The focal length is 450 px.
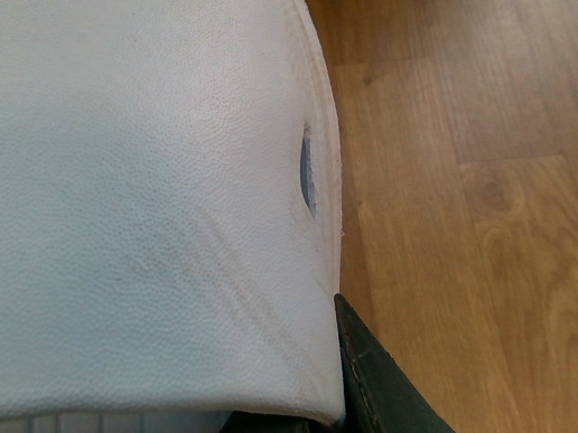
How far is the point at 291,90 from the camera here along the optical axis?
86 mm

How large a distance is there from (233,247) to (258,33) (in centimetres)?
4.3

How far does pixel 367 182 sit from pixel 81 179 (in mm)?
372

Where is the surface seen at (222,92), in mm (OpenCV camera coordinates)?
(-11, -20, 72)

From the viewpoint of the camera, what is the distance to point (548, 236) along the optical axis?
0.401 meters

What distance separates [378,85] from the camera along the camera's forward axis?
449 millimetres

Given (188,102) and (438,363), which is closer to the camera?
(188,102)

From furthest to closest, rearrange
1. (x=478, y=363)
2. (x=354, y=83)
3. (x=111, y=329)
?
(x=354, y=83)
(x=478, y=363)
(x=111, y=329)

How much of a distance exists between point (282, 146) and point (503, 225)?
381 millimetres

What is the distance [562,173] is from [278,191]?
0.436 m

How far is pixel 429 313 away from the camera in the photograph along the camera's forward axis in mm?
380

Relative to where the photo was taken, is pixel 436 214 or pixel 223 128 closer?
pixel 223 128

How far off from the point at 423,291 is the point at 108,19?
35.9 centimetres

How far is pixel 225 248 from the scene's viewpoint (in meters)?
0.063

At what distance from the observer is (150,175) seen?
6.3 centimetres

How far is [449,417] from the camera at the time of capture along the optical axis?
13.85 inches

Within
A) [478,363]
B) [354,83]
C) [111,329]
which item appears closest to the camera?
[111,329]

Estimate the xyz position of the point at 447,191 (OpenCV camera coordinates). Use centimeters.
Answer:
(14.7, -2.3, 41.4)

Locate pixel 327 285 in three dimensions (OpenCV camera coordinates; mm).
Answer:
(7, 12, 81)

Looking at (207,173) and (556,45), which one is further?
(556,45)

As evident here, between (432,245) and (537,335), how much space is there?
11.0cm

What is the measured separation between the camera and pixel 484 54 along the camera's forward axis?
464mm

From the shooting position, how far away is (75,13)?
73 millimetres
